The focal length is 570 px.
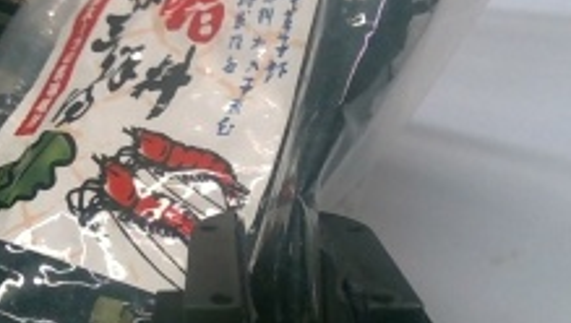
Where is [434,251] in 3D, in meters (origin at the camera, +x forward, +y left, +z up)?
(0.178, -0.045, -0.028)

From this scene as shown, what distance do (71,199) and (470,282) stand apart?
113 millimetres

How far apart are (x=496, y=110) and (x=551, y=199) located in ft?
0.168

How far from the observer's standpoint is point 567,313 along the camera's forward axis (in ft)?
0.502

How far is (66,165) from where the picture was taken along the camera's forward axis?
0.468 ft

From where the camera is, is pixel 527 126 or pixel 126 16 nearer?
pixel 126 16

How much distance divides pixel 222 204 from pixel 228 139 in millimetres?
19

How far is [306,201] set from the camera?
96 mm

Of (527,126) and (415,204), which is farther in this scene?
(527,126)

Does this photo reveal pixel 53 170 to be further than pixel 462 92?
No

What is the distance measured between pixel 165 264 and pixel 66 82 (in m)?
0.082

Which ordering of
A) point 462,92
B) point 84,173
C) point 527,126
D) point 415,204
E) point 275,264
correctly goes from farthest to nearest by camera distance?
point 462,92 > point 527,126 > point 415,204 > point 84,173 > point 275,264

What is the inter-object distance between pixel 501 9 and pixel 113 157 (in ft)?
0.714

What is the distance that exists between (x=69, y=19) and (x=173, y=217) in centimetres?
9.8

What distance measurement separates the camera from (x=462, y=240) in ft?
0.586

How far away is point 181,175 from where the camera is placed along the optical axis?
0.123 metres

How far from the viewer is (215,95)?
13.7cm

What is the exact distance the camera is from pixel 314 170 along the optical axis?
0.100 m

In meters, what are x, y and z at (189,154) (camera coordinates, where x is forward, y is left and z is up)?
(0.127, 0.022, 0.001)

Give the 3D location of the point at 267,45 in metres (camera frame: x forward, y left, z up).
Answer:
(0.136, 0.005, 0.027)

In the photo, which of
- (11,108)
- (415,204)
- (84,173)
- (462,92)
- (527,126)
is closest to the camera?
(84,173)

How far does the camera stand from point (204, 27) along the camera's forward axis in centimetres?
15.4

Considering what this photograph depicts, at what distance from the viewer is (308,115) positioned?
0.108 metres
